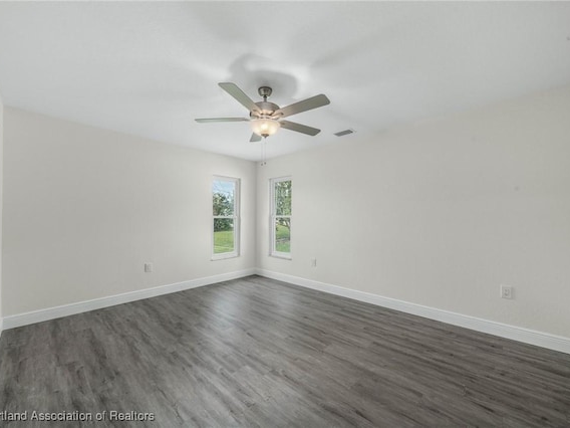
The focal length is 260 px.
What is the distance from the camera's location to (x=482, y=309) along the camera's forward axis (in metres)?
2.85

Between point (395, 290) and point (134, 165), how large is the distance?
4.23 m

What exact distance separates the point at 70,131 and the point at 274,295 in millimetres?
3589

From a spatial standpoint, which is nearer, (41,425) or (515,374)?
(41,425)

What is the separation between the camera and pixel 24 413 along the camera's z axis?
5.63 ft

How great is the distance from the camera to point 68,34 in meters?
1.83

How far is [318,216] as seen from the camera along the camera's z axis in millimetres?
4584

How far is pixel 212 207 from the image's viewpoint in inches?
198

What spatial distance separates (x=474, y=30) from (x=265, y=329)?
3.21 m

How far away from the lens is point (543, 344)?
8.13ft

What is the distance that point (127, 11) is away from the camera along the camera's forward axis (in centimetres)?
162

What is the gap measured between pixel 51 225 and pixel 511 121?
5.43 metres

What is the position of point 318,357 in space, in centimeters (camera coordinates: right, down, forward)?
(31, 131, 236)

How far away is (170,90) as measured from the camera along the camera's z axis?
2.58 meters

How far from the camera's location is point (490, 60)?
202cm

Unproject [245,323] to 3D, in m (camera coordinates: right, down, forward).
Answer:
(-0.47, 1.31, 3.14)

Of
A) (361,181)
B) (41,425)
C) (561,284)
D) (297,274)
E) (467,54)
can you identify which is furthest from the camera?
(297,274)

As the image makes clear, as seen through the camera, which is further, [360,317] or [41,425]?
[360,317]

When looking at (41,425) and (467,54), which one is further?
(467,54)

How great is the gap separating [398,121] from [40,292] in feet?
16.1

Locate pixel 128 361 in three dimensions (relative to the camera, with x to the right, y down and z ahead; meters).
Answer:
(-1.36, 1.29, 2.32)

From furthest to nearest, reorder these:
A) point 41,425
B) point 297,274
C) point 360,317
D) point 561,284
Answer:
point 297,274, point 360,317, point 561,284, point 41,425

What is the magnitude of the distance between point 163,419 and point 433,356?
88.4 inches
